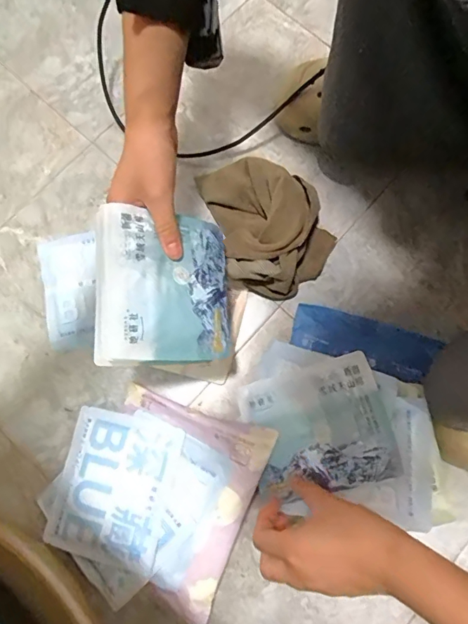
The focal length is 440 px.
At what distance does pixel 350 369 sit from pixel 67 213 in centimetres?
36.4

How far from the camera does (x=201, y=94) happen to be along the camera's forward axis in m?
0.548

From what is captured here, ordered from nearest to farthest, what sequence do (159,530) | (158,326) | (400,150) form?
(158,326) < (159,530) < (400,150)

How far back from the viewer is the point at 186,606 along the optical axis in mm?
409

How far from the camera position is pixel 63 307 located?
0.481m

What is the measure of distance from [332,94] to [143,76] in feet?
0.540

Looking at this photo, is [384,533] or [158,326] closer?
[384,533]

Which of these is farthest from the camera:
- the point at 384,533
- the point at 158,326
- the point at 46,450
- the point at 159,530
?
the point at 46,450

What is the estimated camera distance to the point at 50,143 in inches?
21.14

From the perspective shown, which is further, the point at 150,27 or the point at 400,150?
the point at 400,150

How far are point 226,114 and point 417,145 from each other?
0.229 metres

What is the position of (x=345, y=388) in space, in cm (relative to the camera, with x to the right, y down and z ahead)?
(10.4, 7.2, 41.6)

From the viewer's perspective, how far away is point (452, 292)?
19.65 inches

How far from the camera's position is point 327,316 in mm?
487

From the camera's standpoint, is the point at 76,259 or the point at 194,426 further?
the point at 76,259

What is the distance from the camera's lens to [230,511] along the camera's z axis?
41.5 cm

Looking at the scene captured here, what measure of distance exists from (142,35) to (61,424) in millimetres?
370

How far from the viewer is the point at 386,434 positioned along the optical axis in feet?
1.315

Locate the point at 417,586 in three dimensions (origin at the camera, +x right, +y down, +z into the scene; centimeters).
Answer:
(11.8, 17.6, 28.4)

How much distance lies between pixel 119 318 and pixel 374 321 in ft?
0.925

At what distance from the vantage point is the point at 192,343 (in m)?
0.386

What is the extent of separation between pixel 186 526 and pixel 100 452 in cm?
11.0

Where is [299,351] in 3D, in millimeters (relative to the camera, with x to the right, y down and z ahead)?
(67, 41, 453)
